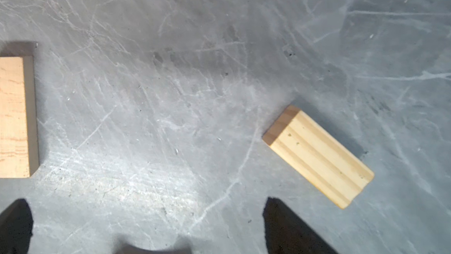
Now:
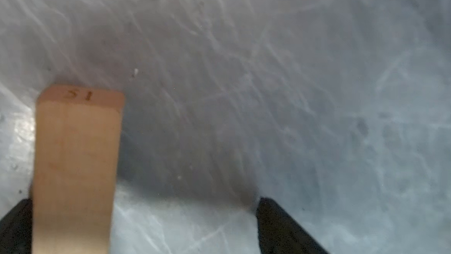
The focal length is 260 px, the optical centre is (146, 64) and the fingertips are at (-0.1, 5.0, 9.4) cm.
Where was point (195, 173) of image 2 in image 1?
[76, 95]
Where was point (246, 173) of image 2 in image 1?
[103, 92]
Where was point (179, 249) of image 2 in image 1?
[77, 144]
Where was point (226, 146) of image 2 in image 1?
[89, 78]
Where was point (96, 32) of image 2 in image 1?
[16, 28]
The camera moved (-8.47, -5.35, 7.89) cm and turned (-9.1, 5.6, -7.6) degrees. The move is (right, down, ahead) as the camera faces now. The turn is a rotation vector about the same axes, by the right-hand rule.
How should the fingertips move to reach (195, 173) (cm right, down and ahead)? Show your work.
Same point in image 1: (76, 95)
Lens distortion: small
Corrected for the turn = (76, 95) rotated by (9.1, -5.6, 7.6) degrees = (47, 42)
Shift in x = 47 - 195 = -148 px
Pixels from centre = 47 - 146 = -99 px
Depth = (focal length · move right - pixels from centre · move ahead) / shift = (260 · (-8.47) - (-99) · 7.89) / (-148) = (-2202.2 - (-781.11)) / (-148) = -1421.09 / (-148) = 9.6 cm
Right of the camera ≈ 1.8 cm
Down from the camera ≈ 3.8 cm
Offset = (right, down, depth) - fingertips = (1.8, 3.8, 9.6) - (-0.1, 5.0, 9.4) = (1.9, -1.2, 0.2) cm
If I closed now, would that point be between the fingertips? maybe
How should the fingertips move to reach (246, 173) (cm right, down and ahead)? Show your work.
Same point in image 1: (103, 92)
Lens distortion: small
Corrected for the turn = (103, 92) rotated by (9.1, -5.6, 7.6) degrees = (76, 43)
Shift in x = 76 - 246 = -170 px
Pixels from centre = 76 - 146 = -70 px
Depth = (focal length · move right - pixels from centre · move ahead) / shift = (260 · (-8.47) - (-70) · 7.89) / (-170) = (-2202.2 - (-552.3)) / (-170) = -1649.9 / (-170) = 9.7 cm
Right of the camera ≈ 3.7 cm
Down from the camera ≈ 3.8 cm
Offset = (right, down, depth) - fingertips = (3.7, 3.8, 9.7) - (-0.1, 5.0, 9.4) = (3.8, -1.2, 0.3) cm
If I closed now, would that point be between the fingertips? maybe
